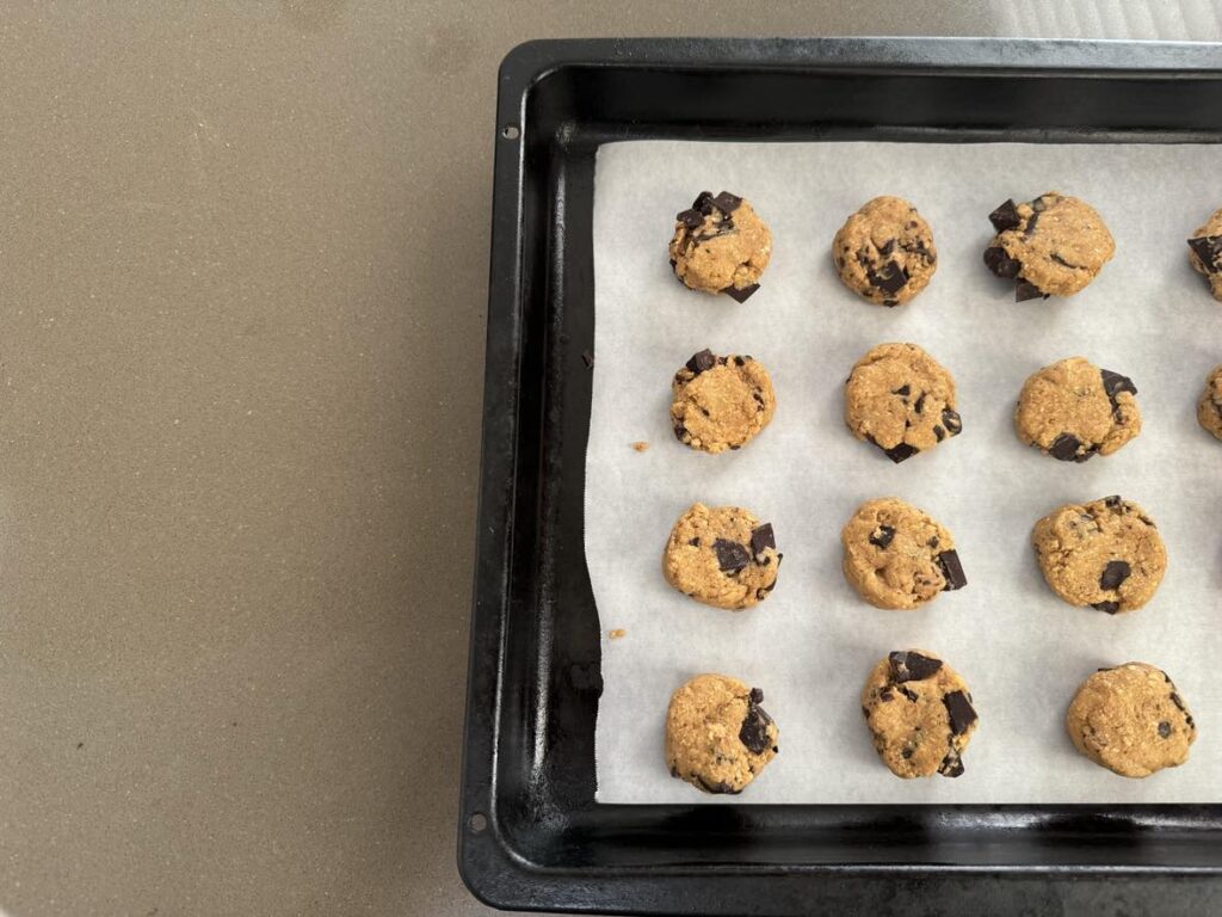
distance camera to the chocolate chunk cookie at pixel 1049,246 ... 53.8 centimetres
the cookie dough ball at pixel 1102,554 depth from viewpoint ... 52.3 centimetres
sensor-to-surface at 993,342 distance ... 55.7 centimetres
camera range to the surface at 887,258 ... 53.8 centimetres
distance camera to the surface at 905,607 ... 52.8 centimetres
